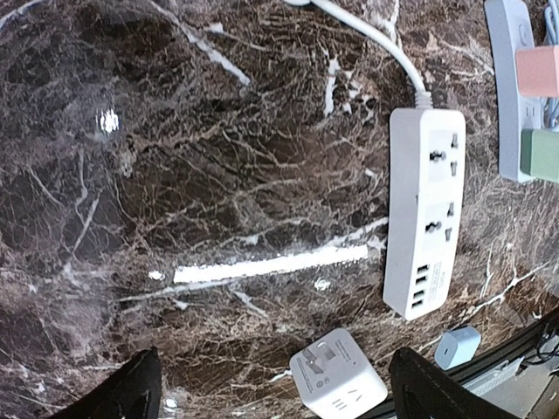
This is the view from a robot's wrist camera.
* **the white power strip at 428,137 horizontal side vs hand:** right
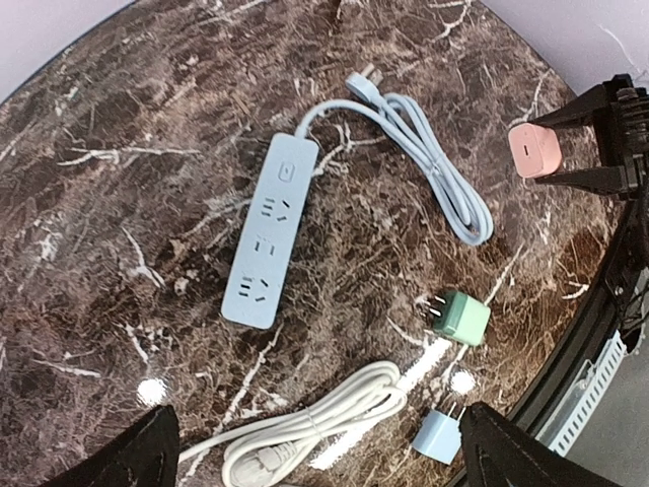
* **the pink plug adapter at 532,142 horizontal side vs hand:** right
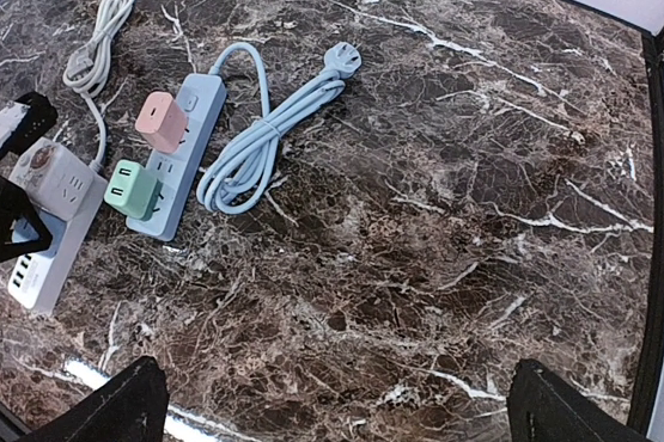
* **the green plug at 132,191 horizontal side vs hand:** left
